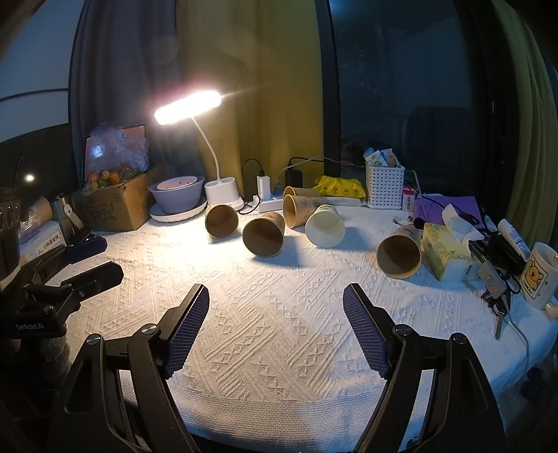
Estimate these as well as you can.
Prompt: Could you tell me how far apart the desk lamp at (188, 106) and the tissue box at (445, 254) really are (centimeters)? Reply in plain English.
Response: The direct distance between the desk lamp at (188, 106) and the tissue box at (445, 254) works out to 55.0 cm.

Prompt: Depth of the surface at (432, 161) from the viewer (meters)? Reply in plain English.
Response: The surface at (432, 161) appears at a camera distance of 0.651 m.

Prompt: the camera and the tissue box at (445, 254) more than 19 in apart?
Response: no

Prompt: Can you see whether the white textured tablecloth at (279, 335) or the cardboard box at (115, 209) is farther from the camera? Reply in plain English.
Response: Of the white textured tablecloth at (279, 335) and the cardboard box at (115, 209), the more distant from the viewpoint is the cardboard box.

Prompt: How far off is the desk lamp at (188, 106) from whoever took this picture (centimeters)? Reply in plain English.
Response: Along the camera's viewing axis, the desk lamp at (188, 106) is 37.6 cm out.

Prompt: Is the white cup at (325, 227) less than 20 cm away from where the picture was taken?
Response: no

